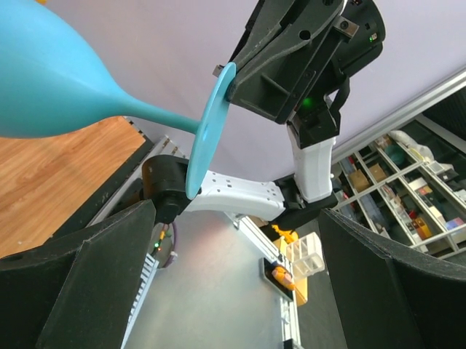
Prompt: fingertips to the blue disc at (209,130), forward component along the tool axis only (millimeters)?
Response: 27 mm

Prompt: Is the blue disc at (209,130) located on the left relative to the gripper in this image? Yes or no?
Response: yes

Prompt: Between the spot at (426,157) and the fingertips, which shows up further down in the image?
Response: the fingertips

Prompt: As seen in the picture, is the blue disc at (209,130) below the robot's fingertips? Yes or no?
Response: no

